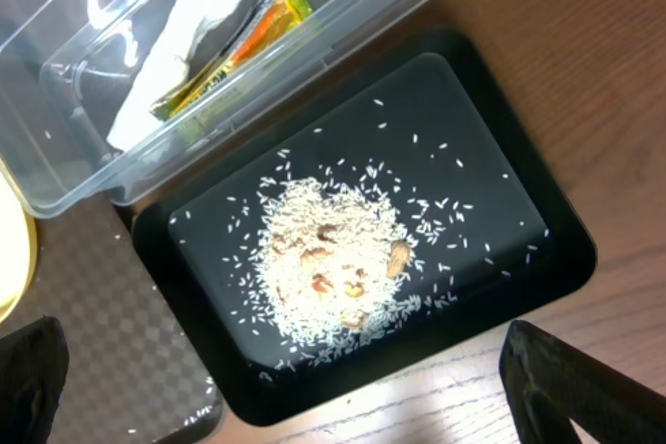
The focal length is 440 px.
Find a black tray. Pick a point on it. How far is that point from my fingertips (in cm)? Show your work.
Where the fingertips would meet: at (277, 359), depth ≈ 9.5 cm
Black tray: at (428, 91), depth ≈ 30.5 cm
Forward = object depth - fingertip depth = 30.5 - 9.5 = 21.0 cm
Right of the fingertips ≈ 10.4 cm
Down from the fingertips ≈ -10.7 cm
Distance = √(forward² + right² + down²) = √(21.0² + 10.4² + (-10.7)²) = 25.8 cm
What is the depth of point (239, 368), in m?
0.360
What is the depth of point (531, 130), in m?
0.292
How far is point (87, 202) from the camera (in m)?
0.380
